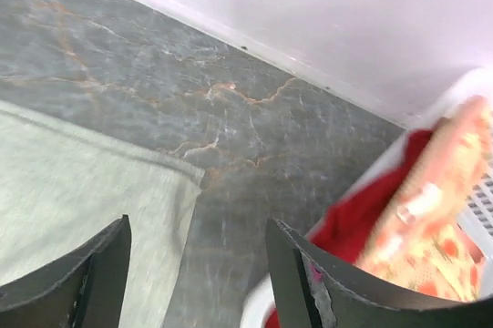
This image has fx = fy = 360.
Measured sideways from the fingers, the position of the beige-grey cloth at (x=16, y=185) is 15 cm to the left.
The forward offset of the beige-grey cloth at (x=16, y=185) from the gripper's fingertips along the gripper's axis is 10 cm.
